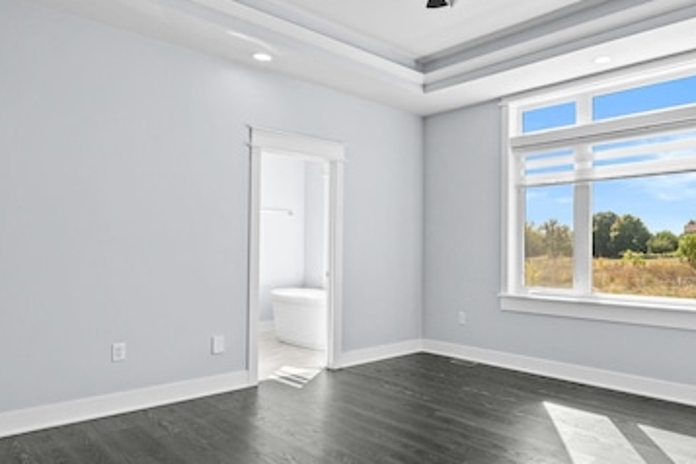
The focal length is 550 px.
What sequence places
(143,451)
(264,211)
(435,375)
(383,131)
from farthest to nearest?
1. (264,211)
2. (383,131)
3. (435,375)
4. (143,451)

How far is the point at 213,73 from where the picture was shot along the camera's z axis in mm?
4509

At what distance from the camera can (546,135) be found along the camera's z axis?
15.6 ft

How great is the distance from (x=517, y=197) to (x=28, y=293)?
3.81 meters

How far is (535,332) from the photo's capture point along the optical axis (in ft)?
15.6

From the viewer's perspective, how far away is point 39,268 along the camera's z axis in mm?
3790

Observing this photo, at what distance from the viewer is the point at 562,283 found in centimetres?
472

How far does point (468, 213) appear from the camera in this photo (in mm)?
5434

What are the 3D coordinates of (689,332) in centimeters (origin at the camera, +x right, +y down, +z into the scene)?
(249, 73, 363)

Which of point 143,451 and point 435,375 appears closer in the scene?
point 143,451

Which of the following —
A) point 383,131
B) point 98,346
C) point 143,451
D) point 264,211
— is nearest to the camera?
point 143,451

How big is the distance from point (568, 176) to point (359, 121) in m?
2.05

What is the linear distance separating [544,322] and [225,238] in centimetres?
277

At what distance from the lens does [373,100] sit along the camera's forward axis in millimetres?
5473

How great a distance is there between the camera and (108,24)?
404 centimetres

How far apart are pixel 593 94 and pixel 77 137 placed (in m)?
3.86

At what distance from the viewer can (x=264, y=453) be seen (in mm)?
3101

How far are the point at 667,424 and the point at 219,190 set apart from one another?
11.8 feet

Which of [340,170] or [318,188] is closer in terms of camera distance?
[340,170]

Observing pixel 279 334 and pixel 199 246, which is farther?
pixel 279 334

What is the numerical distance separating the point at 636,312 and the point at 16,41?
4.52 metres

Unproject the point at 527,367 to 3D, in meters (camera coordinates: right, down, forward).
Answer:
(1.63, 1.23, 4.77)

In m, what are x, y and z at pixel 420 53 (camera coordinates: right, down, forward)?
(0.66, -1.58, 4.90)
